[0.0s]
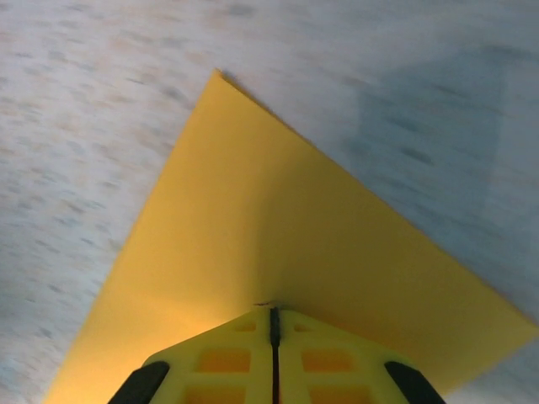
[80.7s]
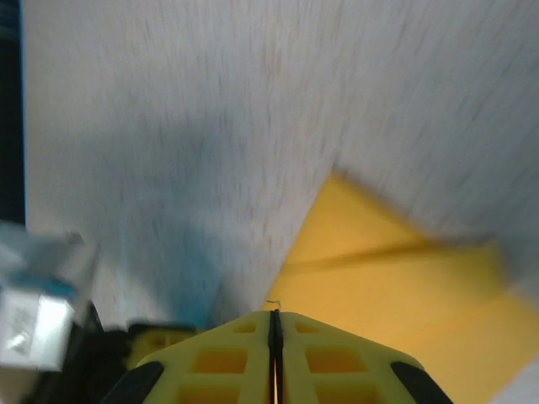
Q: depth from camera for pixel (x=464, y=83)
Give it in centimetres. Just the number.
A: 11.1
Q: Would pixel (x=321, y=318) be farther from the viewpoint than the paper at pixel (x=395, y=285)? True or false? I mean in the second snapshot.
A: True.
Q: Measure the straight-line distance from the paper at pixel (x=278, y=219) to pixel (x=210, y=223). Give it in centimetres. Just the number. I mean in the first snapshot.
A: 2.2
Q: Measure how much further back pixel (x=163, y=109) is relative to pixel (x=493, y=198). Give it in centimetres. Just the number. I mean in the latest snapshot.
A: 13.8
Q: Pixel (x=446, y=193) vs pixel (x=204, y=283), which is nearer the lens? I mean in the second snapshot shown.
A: pixel (x=446, y=193)
